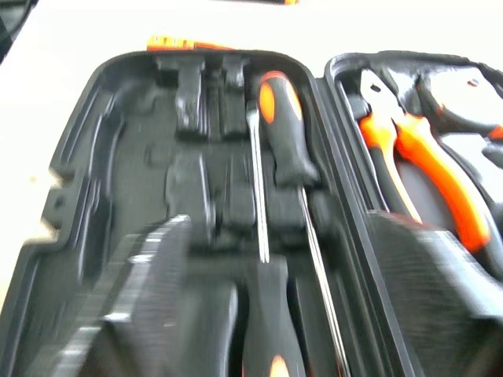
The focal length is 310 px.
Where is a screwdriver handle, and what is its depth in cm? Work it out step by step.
Location: (278, 100)
Edges: (267, 133), (304, 125)
Size in pixels = √((304 − 267)² + (133 − 125)²) = 38 px
Real size ≈ 2.1 cm
Distance = focal length × real size ÷ size in pixels = 310 × 2.1 ÷ 38 = 17.1 cm
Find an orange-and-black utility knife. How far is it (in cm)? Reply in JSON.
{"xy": [390, 129], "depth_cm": 17.5}
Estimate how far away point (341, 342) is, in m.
0.121
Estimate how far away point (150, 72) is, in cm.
20.6
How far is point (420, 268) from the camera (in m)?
0.070
